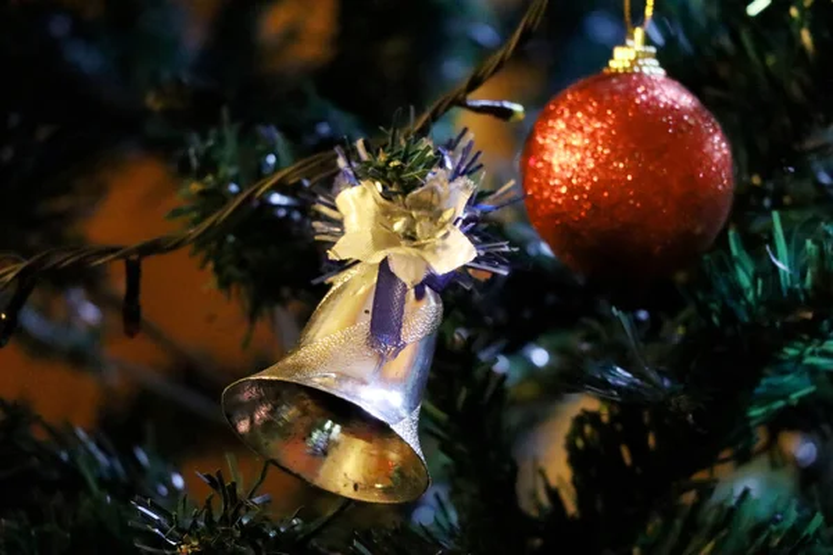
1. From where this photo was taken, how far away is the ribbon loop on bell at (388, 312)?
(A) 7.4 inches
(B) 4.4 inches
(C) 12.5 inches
C
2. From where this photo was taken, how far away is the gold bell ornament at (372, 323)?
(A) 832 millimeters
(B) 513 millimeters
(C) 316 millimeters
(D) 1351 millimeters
C
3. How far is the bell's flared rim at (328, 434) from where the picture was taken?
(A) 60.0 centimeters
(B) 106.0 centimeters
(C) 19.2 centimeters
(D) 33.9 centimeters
D
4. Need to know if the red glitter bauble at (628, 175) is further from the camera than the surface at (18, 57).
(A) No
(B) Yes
A
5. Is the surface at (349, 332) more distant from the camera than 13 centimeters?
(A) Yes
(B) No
A
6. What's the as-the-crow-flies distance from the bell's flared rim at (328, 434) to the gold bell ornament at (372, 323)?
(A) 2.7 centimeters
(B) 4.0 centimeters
B
